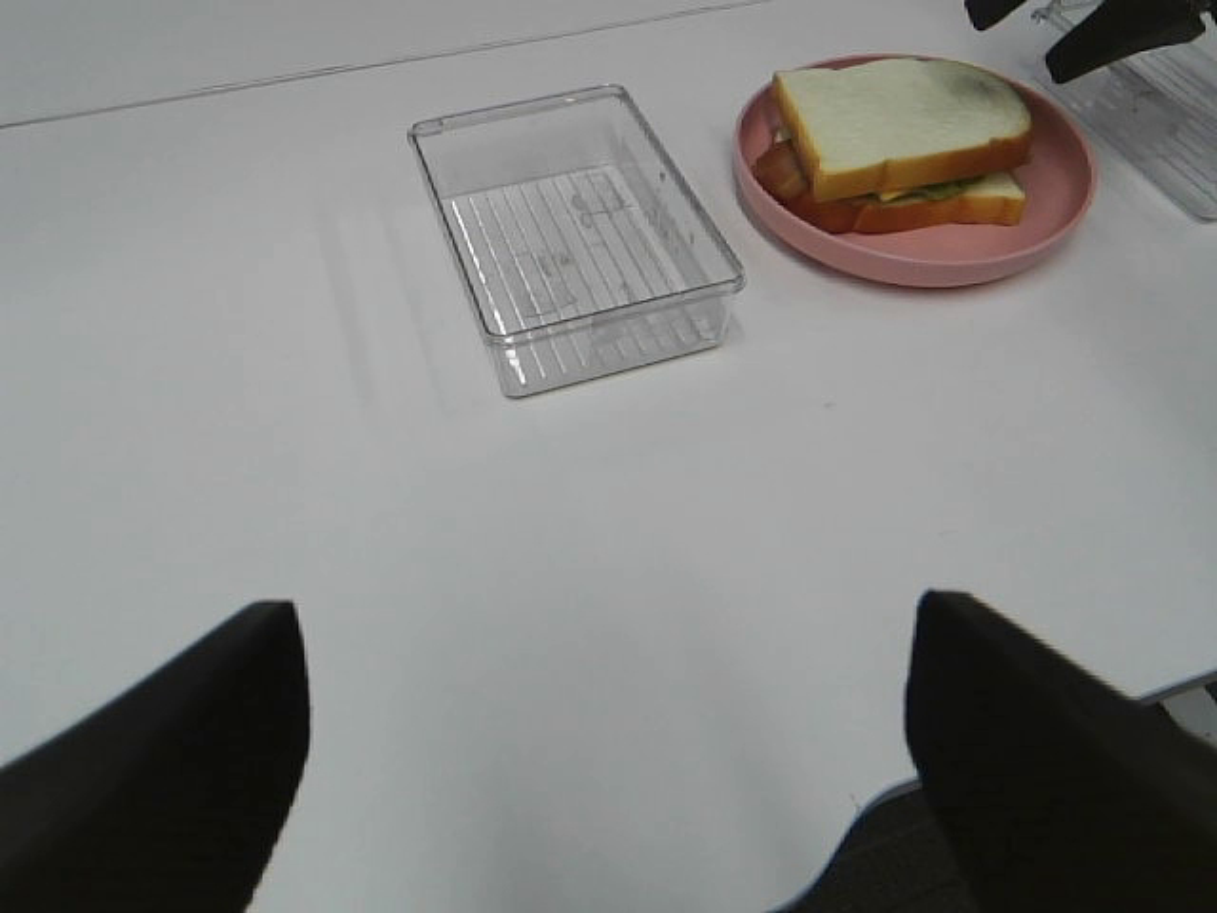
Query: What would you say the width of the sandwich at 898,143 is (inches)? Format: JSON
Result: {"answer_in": 5.7}
